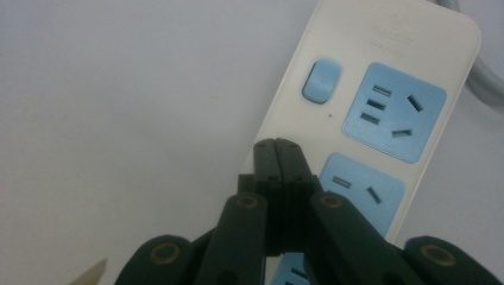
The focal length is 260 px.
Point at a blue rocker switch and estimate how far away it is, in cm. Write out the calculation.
Location: (321, 80)
Edge pixels: (311, 101), (331, 61)
Span in the image = sqrt((331 - 311)**2 + (101 - 61)**2) = 45 px
True span ~ 1.9 cm
Depth = focal length * true span / span in the image = 260 * 1.9 / 45 = 11.0 cm
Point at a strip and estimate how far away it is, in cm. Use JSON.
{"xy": [380, 119], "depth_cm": 10.8}
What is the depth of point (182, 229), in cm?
14.3
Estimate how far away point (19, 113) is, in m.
0.152
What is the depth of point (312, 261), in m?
0.070
